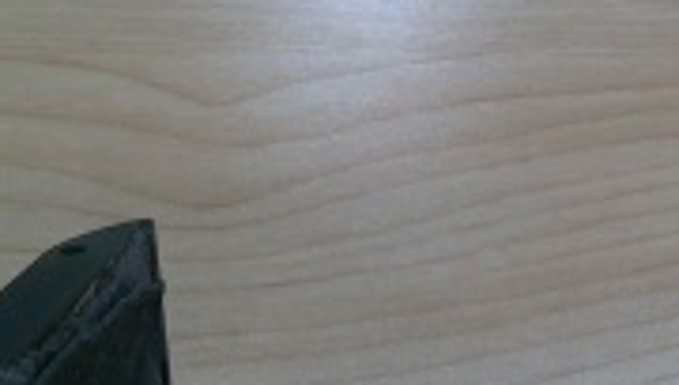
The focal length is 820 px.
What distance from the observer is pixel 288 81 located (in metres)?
0.163

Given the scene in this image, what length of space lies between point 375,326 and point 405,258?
1.5 cm

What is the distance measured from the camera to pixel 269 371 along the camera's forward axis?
0.121m

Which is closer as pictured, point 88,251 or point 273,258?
point 88,251

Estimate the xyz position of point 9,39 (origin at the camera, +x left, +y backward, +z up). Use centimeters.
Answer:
(6.1, -16.0, 2.8)

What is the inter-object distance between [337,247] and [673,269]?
2.43 inches

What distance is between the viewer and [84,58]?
0.523 ft

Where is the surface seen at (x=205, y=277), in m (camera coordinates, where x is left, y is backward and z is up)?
(0.021, -0.131, -0.014)

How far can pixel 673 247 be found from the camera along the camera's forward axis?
0.148 metres

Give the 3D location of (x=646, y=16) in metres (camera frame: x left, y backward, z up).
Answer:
(-0.075, -0.196, 0.042)

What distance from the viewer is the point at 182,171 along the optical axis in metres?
0.144

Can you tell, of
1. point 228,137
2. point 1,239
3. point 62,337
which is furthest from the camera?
point 228,137

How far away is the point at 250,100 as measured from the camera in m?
0.158

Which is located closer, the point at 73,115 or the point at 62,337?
the point at 62,337

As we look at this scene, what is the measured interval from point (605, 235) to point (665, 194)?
19mm

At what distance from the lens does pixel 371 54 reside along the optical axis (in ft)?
0.565

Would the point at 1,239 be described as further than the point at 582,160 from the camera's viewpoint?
No

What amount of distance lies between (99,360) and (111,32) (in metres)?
0.100

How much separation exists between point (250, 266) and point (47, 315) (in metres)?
0.060

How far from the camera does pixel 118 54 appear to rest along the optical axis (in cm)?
16.1

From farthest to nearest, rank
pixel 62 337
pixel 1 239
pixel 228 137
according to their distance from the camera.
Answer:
pixel 228 137 > pixel 1 239 > pixel 62 337

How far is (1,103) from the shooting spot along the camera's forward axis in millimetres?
149
